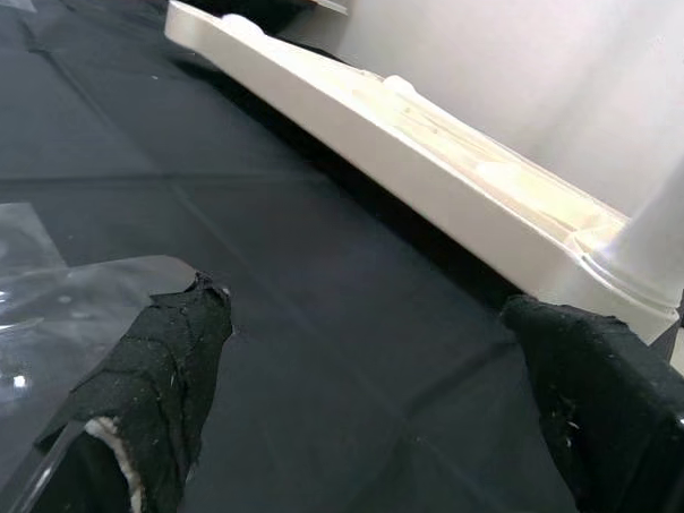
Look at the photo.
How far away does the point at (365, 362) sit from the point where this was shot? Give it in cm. Somewhere near 17.4 cm.
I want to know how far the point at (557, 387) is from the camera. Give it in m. 0.083 m or so.
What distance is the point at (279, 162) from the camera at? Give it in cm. Maybe 31.5 cm.
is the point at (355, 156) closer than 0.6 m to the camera Yes.
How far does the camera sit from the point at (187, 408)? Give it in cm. Close to 7.4 cm.
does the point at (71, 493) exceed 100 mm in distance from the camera No.
